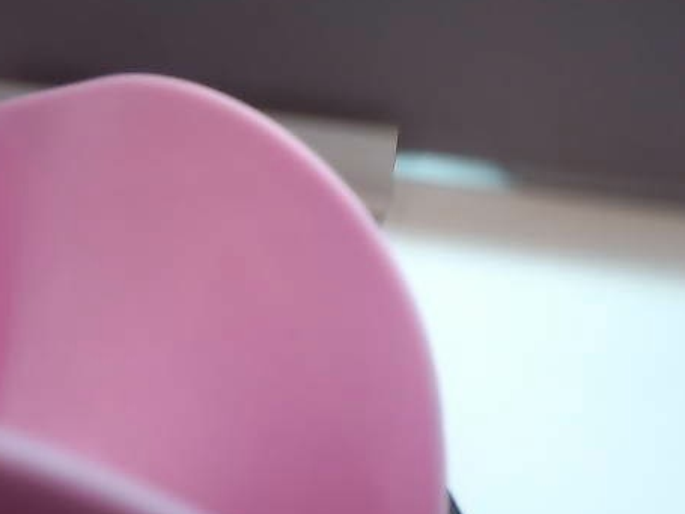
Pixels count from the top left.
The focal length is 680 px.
**What is the distance between the camera and the surface at 550,480 in cm?**
32.5 cm

**What's the camera depth reading for the surface at 664,231 in cm?**
52.9 cm

**What's the camera's distance to the surface at 563,115 in cm?**
52.7 cm

**Of the surface at 491,364 and the surface at 200,41, which lies nearer to the camera?**
The surface at 491,364

**distance from camera to the surface at 366,198 in cm?**
57.2 cm

**Find the distance between the surface at 664,231 and the surface at 491,364. Give it in cm.**
23.0 cm

